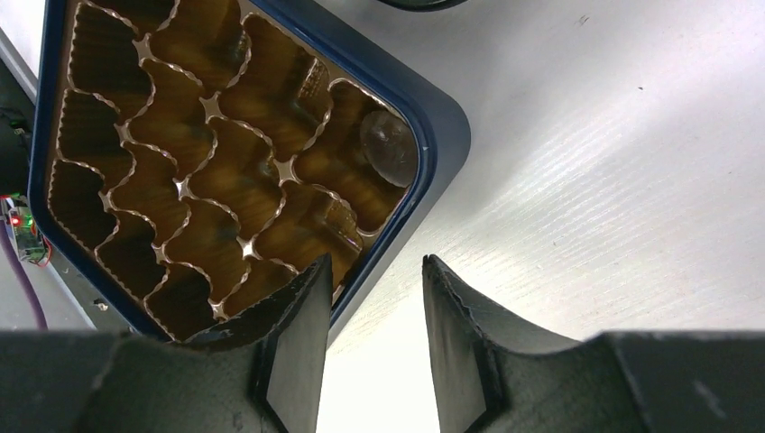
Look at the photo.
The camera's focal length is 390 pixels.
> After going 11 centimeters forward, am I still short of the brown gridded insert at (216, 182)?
No.
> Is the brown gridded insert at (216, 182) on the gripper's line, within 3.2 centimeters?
No.
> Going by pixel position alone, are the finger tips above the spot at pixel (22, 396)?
Yes.
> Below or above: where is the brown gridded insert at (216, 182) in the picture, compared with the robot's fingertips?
Above.
